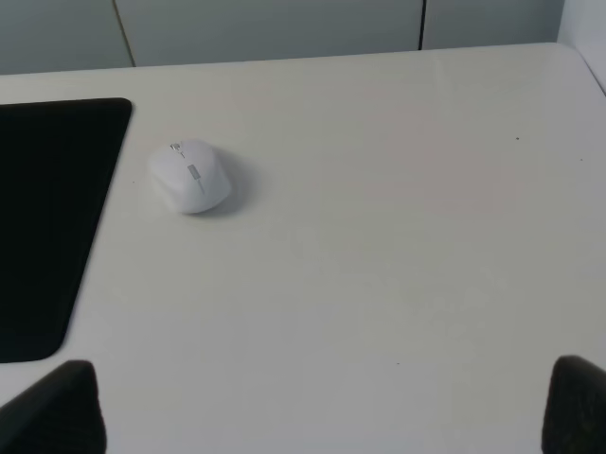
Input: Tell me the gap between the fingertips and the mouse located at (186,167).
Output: It measures 39.7cm.
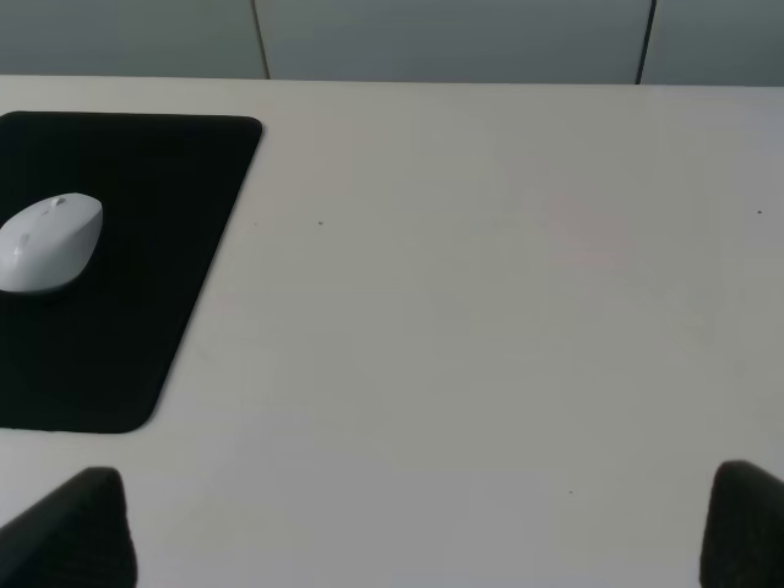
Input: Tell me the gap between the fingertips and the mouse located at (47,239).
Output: It measures 44.8cm.
